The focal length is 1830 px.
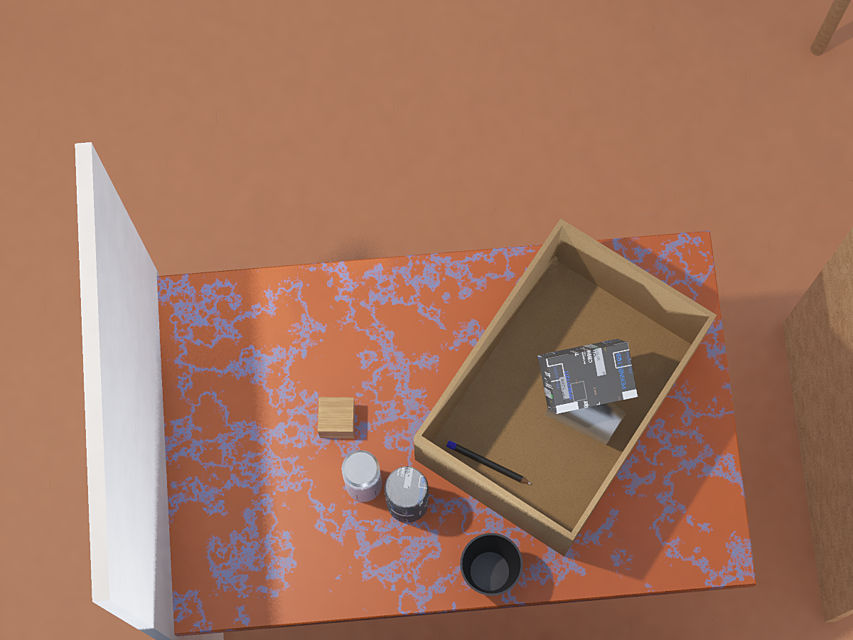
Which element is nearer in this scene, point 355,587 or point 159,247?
point 355,587

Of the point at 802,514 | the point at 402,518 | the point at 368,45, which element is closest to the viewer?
the point at 402,518

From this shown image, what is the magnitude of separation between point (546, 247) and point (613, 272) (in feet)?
0.396

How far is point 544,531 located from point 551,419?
0.667ft

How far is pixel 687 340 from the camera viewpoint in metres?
2.727

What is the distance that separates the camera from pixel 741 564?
8.703ft

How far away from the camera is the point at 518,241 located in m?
3.482

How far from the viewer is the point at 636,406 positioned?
271.0 centimetres

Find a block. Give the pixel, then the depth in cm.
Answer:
[336,417], 265.8 cm

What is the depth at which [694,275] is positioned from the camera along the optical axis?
9.071 feet

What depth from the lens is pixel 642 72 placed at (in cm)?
357.0

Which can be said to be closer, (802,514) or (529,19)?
(802,514)

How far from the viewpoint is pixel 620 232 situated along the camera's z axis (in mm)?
3487

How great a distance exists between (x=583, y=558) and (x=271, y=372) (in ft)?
1.764

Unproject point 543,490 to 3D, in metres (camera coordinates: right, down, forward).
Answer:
(0.171, 0.249, 2.678)

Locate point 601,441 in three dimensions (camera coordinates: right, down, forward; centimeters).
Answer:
(25.4, 17.6, 265.2)

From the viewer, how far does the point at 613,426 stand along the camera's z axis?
2.635 meters

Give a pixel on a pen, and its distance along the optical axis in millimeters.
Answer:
(486, 462), 2678 millimeters

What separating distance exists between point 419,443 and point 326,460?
0.678ft
